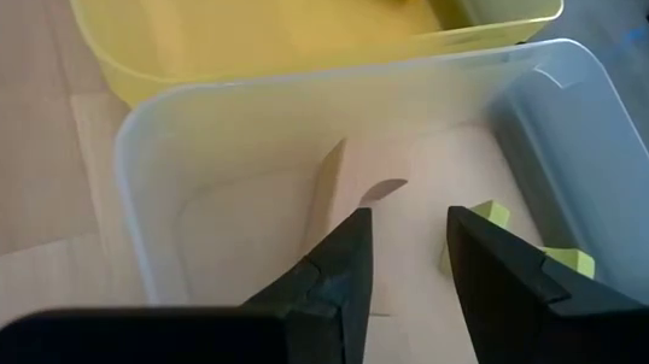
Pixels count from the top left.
### The pale green block near 496,210: nearer than 10 cm to the end effector's fingertips?
Yes.

### If I want the fingers aimed exactly at the yellow bin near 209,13, how do I shift them without going forward? Reply in plain English.
The move is 8.4 cm left and 5.7 cm up.

### Work out how far the yellow bin is from the camera's viewpoint. Reply in plain English.
18.0 cm, roughly.

